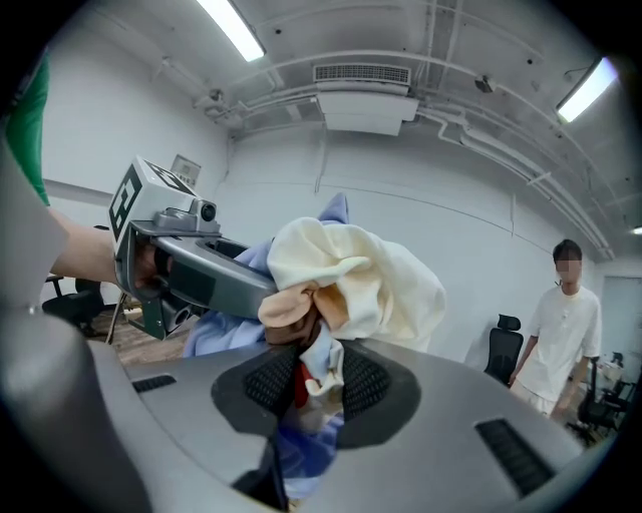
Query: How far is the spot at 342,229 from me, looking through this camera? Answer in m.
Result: The depth is 0.099m.
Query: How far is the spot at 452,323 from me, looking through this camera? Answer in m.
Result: The depth is 1.304m.
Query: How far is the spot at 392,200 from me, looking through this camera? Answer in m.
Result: The depth is 1.538m.
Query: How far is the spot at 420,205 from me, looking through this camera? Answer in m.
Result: The depth is 1.456m.
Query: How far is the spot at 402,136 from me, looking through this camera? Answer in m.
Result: The depth is 1.486m.
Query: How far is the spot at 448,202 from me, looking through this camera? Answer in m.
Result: The depth is 1.365m.
